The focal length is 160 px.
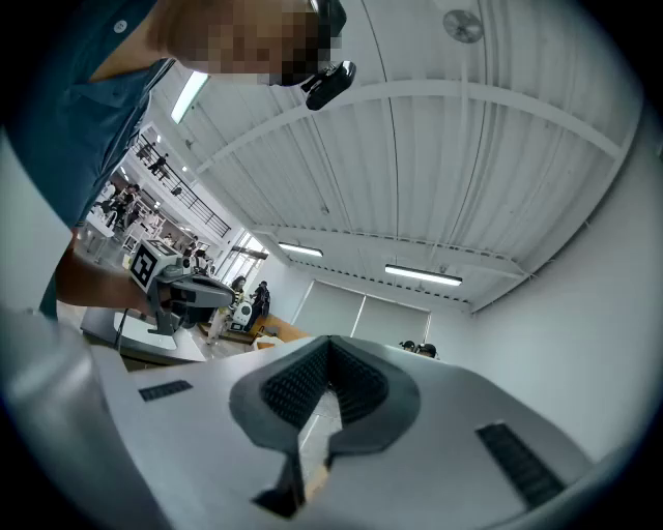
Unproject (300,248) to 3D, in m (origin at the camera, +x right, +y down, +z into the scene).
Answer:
(-0.667, -0.287, 3.104)

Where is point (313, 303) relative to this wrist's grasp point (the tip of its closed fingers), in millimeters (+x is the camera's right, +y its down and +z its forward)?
(-604, 1150, 4417)

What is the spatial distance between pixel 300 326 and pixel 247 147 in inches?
168.07

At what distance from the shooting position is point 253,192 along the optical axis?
99.78 inches

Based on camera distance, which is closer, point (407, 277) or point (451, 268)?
point (451, 268)

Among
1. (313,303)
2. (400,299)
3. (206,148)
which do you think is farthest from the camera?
(313,303)

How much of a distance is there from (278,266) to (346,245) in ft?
12.022

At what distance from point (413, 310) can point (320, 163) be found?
374.6cm

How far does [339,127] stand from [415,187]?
0.951m

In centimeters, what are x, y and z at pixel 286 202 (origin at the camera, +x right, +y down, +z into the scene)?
(-80.2, -102.6, 248.1)

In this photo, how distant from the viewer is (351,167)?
1507 mm

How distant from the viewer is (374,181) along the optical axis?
156.4cm

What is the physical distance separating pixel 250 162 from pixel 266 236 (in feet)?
8.103

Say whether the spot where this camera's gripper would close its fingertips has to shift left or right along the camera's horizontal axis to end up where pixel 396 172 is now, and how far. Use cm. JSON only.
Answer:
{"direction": "right", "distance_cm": 62.1}

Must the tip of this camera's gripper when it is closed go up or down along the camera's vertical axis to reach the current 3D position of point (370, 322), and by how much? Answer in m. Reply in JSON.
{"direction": "down", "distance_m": 1.471}

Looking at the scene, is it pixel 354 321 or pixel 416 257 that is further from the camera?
pixel 354 321

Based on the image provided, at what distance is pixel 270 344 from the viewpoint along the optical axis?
329.8cm

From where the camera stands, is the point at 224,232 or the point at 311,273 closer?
the point at 311,273

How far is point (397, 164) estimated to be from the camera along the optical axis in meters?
1.283

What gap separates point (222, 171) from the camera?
7.394 feet

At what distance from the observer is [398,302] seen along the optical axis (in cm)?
373.8

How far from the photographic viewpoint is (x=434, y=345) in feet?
9.758

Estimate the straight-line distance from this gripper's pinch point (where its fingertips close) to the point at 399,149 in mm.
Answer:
1603

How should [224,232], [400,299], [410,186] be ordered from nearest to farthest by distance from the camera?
[410,186] → [400,299] → [224,232]

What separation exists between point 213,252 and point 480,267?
10341 millimetres

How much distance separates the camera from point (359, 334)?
3756mm

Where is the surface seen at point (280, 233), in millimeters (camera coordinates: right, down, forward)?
(-1156, -641, 3235)
